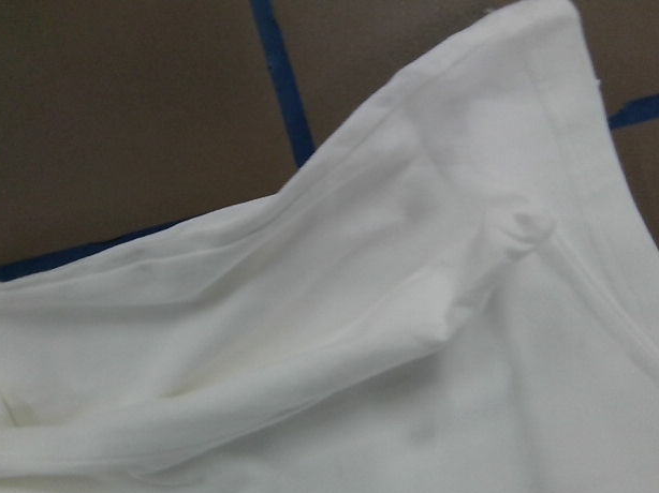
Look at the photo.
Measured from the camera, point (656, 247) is 8 inches away.
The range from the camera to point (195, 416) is 8 inches.
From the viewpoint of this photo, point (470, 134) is 8 inches away.
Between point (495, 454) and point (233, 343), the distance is 5 inches.
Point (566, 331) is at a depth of 8 inches.
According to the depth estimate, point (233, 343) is 8 inches from the camera.
